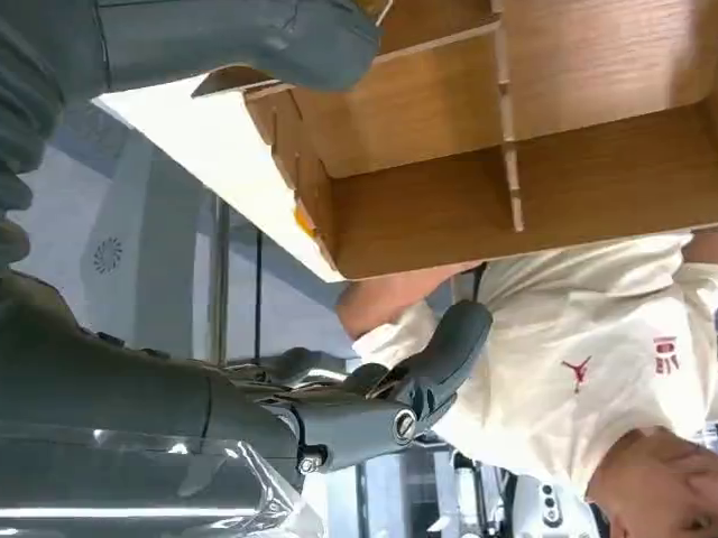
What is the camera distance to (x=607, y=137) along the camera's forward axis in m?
0.23

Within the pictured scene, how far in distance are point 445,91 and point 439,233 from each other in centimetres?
6.7

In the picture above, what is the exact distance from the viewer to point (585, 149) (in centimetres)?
23.4

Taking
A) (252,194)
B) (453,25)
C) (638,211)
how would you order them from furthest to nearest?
(252,194) > (638,211) > (453,25)

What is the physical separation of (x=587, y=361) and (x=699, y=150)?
555mm

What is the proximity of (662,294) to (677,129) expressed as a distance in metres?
0.64

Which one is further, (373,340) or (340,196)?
(373,340)

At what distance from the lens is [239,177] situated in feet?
1.34

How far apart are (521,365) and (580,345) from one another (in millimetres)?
94

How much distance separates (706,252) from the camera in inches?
33.54

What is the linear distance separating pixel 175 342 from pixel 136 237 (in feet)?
0.87

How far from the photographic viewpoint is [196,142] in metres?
0.36

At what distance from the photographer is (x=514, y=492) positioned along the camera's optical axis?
65.48 inches

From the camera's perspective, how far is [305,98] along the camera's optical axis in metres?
0.23

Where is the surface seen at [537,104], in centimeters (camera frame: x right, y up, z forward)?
(8.4, 7.7, 22.9)

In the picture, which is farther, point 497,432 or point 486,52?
point 497,432

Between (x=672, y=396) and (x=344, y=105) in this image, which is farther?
(x=672, y=396)

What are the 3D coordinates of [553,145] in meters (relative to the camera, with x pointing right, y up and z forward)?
(0.095, 0.061, 0.238)

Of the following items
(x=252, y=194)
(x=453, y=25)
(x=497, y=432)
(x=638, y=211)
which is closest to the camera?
(x=453, y=25)

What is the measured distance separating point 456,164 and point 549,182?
0.152 feet

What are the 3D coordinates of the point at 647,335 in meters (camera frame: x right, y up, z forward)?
(0.441, -0.102, 0.742)

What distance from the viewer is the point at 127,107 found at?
0.31m

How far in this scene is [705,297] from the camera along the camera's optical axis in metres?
0.85
